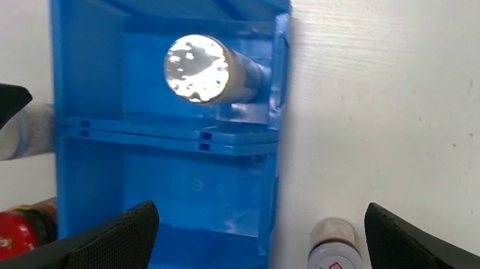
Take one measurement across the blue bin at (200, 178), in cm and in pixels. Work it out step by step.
Real size ≈ 24.5 cm
Edge pixels: (57, 175), (278, 180)
Apparent size = √((278 − 57)² + (180 − 175)²) = 221 px
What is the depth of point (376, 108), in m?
0.426
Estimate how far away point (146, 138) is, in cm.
35.9
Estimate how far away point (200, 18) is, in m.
0.432
